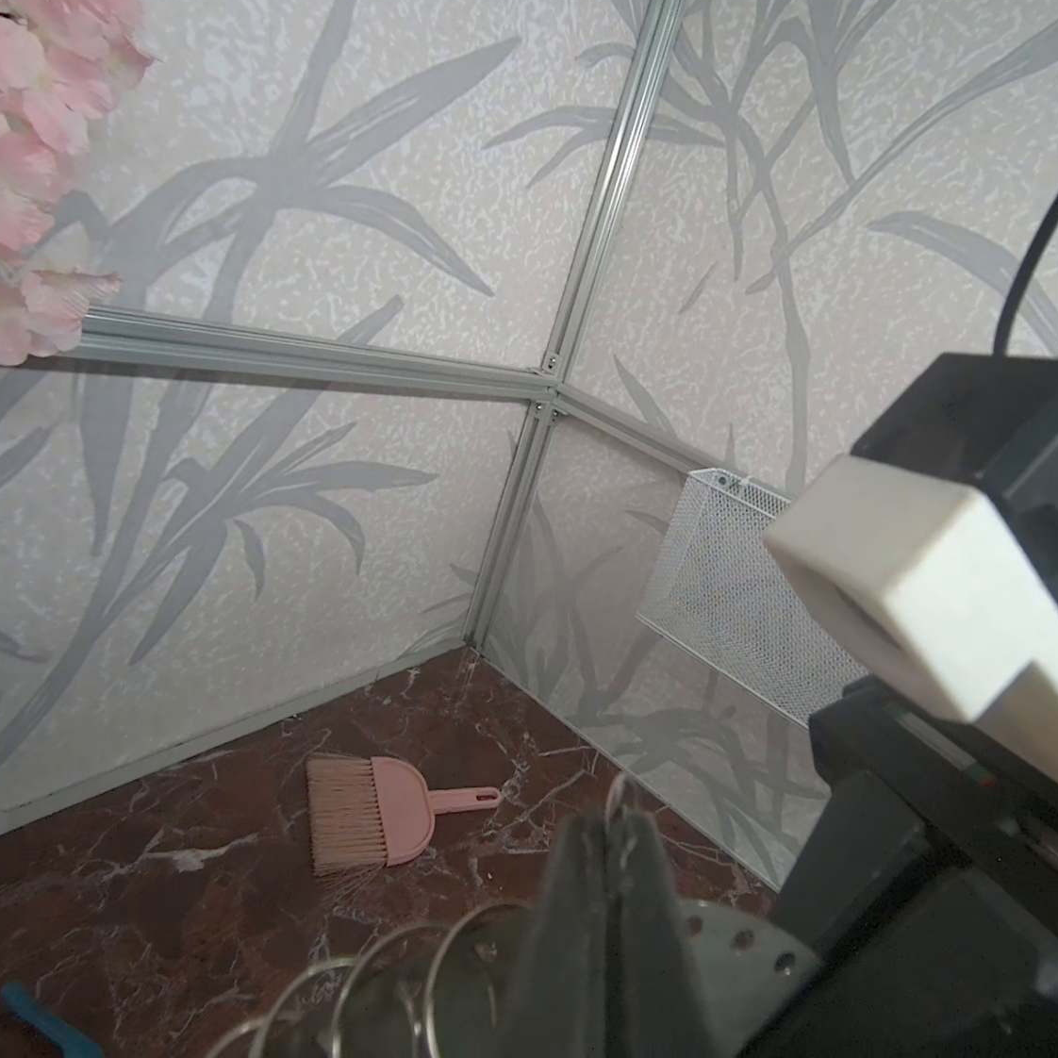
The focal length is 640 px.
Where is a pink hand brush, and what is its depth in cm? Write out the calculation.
Position in the image: (374, 808)
Edges: (310, 816), (499, 802)
Apparent size = sqrt((499 - 310)^2 + (816 - 802)^2) = 190 px
True size: about 19.1 cm
Depth = focal length * true size / apparent size = 640 * 19.1 / 190 = 64.3 cm
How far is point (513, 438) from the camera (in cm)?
92.0
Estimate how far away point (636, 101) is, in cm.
81.4
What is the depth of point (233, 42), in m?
0.460
